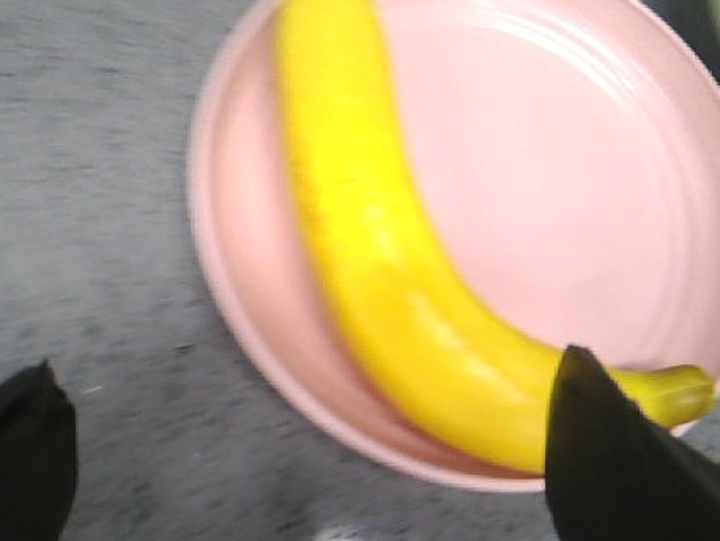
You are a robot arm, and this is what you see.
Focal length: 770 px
[request] How far does the spot at pixel (580, 368) sit from the banana @ (372, 232)?
A. 11.7 cm
B. 23.1 cm
[reply] A
[request] How far is the spot at pixel (590, 466) from the spot at pixel (57, 510)?
A. 1.0 cm
B. 1.9 cm
C. 3.6 cm
D. 6.9 cm
[reply] D
[request] I need to know which of the spot at pixel (580, 368) and the banana @ (372, 232) is farther from the camera.
A. the banana @ (372, 232)
B. the spot at pixel (580, 368)
[reply] A
